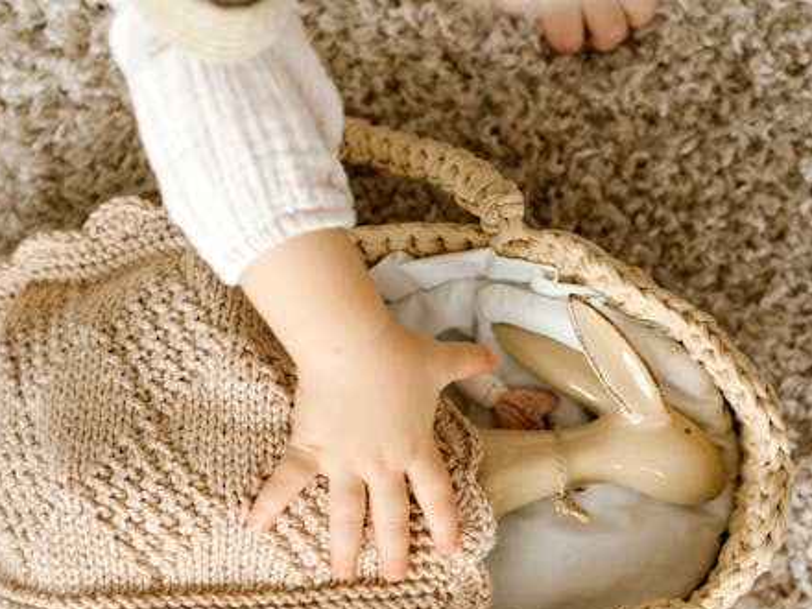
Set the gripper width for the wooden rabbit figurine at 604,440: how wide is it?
6.8 cm

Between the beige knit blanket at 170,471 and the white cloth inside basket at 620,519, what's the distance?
20.0 cm

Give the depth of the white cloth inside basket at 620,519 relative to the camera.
83.3 cm

